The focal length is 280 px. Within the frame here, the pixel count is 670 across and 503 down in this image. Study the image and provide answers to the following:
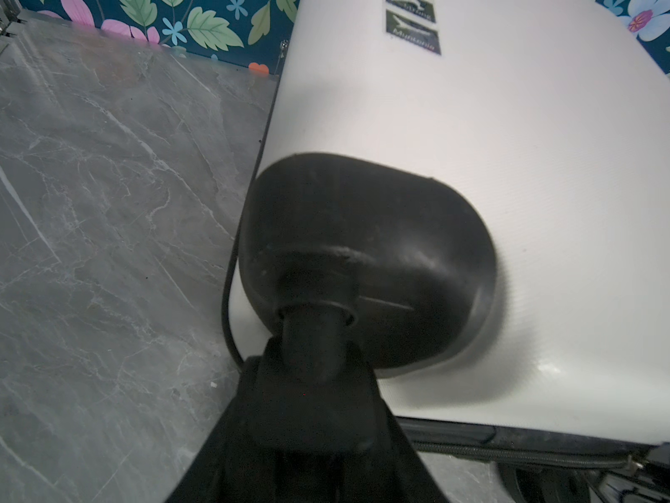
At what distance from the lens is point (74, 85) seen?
0.314 m

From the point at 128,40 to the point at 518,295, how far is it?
0.532 m

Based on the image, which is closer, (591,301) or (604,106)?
(591,301)

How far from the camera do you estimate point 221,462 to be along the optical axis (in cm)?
6.2

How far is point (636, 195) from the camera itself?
133 millimetres

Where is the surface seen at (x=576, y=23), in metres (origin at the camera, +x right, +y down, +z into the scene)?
(0.151, -0.134, 0.193)

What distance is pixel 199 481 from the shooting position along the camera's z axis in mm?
57

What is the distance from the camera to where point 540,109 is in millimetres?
139

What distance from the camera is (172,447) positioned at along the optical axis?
212 millimetres

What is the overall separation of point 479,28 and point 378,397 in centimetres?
17.6

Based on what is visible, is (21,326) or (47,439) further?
(21,326)

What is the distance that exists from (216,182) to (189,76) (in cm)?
17.1

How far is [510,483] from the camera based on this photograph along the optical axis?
0.279 metres

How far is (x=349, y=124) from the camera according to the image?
0.334 ft

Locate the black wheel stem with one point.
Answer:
(310, 344)

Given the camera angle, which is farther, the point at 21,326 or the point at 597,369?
the point at 21,326

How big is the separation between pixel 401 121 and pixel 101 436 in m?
0.287

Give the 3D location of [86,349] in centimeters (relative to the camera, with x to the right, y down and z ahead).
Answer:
(-21.0, 7.7, 21.8)
